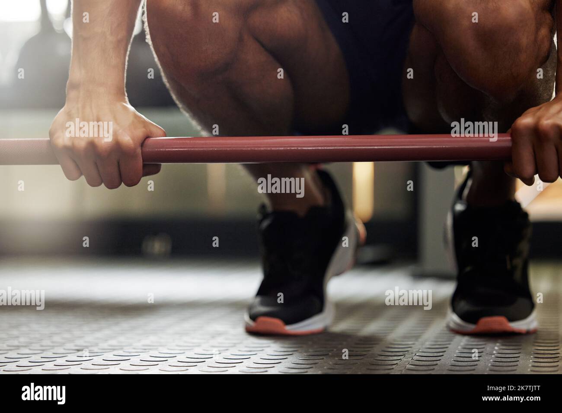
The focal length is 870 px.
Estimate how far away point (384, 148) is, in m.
0.83
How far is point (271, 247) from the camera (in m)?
1.09
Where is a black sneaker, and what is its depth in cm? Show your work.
Location: (302, 266)
Edge pixels: (273, 333), (335, 184)
Apparent size = √((335 − 273)² + (333 − 184)²) = 161 px
Actual size ≈ 20.0 cm
Depth = focal length × actual size / apparent size = 870 × 20.0 / 161 = 108.1 cm
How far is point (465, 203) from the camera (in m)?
1.10
